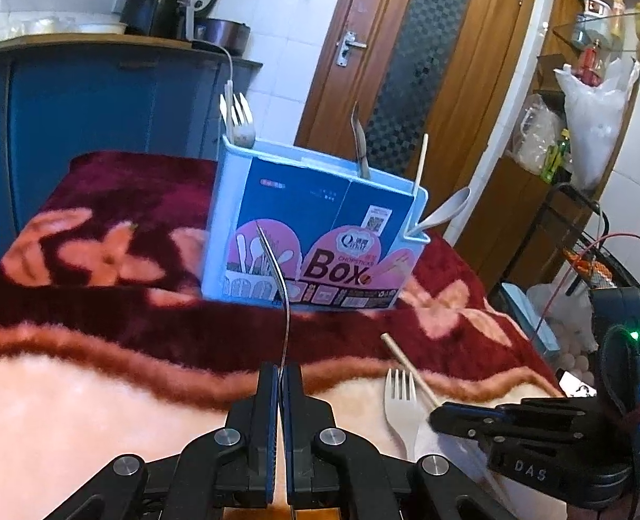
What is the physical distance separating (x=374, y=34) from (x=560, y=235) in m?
1.19

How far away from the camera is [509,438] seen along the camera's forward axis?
0.14 meters

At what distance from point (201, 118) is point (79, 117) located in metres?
0.62

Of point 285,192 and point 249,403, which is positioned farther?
point 285,192

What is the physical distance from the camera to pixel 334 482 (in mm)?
64

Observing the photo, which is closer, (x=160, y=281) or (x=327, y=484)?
(x=327, y=484)

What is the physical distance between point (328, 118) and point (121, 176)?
48.50 inches

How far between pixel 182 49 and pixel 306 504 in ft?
3.33

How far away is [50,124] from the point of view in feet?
1.39

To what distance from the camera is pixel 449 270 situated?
1.420ft

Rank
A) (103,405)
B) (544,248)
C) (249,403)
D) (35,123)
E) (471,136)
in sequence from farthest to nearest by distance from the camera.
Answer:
(471,136)
(544,248)
(35,123)
(103,405)
(249,403)

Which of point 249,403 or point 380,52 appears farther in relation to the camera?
point 380,52

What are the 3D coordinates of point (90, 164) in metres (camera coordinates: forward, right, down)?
(0.363, -0.317, -0.144)

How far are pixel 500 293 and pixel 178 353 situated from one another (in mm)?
657

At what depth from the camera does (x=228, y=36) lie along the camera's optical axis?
3.597 ft

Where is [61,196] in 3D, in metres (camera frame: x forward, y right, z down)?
(0.279, -0.288, -0.081)

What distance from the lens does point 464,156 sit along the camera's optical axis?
142.3cm

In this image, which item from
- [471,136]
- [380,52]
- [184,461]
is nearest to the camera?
[184,461]

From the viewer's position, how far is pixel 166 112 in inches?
32.93

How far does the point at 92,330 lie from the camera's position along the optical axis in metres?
0.17

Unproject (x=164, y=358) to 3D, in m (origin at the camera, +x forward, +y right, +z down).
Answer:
(0.177, -0.095, 0.060)

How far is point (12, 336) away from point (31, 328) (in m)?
0.02

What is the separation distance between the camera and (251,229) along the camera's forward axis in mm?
217
